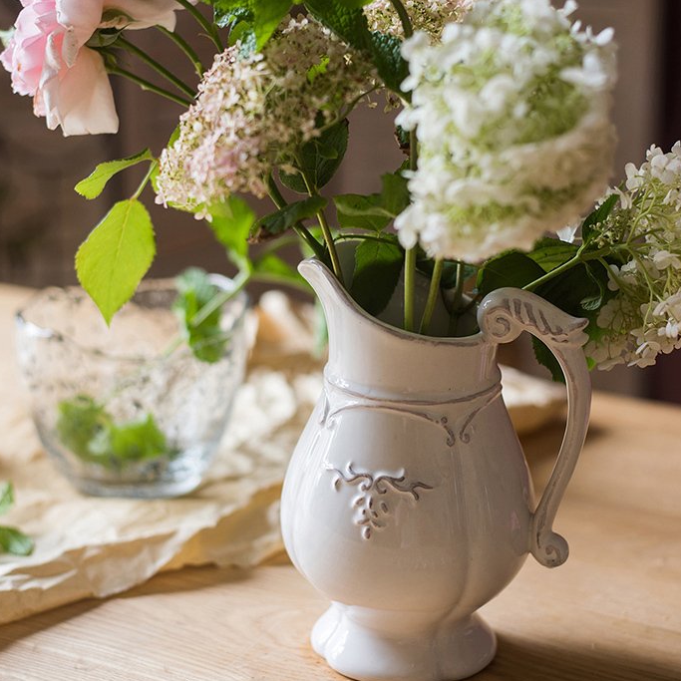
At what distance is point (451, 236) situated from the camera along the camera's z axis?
533 millimetres

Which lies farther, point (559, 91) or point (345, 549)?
point (345, 549)

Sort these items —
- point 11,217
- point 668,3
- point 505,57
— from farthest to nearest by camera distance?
point 11,217 > point 668,3 > point 505,57

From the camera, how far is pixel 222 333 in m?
1.04

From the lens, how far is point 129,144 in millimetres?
2838

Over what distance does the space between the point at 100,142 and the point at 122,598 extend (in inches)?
96.2

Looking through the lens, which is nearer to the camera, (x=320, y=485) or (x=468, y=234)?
(x=468, y=234)

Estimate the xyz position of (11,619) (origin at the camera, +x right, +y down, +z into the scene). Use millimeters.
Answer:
(-237, 201, 809)

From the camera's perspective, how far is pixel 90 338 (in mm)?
1136

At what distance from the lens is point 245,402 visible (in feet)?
3.98

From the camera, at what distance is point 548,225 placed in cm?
54

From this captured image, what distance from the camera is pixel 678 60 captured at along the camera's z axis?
7.70 ft

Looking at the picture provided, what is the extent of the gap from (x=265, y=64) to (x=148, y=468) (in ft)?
1.69

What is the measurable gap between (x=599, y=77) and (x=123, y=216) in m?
0.33

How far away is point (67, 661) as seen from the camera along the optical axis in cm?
76

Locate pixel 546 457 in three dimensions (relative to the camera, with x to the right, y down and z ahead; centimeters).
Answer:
(20, 12, 112)

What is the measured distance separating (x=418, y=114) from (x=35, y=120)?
10.1 ft

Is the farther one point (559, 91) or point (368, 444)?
point (368, 444)

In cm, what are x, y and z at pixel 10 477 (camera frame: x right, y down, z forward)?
(-31, 13, 106)

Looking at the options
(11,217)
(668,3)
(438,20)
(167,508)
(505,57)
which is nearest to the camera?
(505,57)

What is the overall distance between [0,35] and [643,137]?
6.22ft

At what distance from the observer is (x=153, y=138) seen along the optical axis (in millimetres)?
2910

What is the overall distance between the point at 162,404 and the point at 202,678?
33 cm
